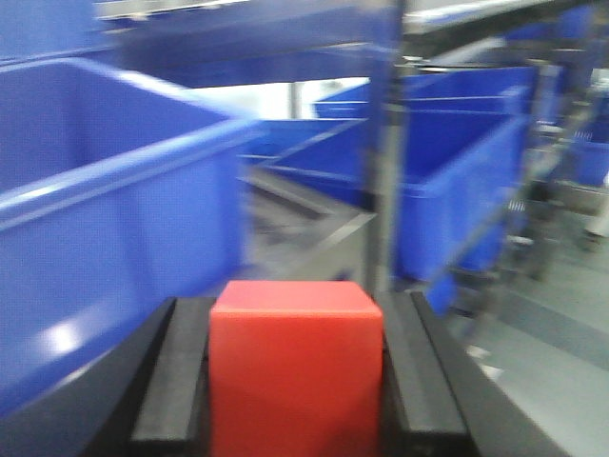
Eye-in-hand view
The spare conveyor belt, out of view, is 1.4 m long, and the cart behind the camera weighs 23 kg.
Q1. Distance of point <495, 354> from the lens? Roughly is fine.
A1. Depth: 1692 mm.

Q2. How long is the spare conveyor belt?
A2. 1.4 m

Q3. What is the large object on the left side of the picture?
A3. It is a large blue plastic bin.

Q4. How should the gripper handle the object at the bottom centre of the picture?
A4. Keep a steady, moderate grip on it so it doesn't slip, and move it clear of nearby edges before letting go.

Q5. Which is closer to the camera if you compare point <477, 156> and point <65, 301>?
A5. Going with point <65, 301>.

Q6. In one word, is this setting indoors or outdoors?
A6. Indoors

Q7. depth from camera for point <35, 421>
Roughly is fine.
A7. I'd estimate 67 mm.

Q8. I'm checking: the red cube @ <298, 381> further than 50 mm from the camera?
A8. yes

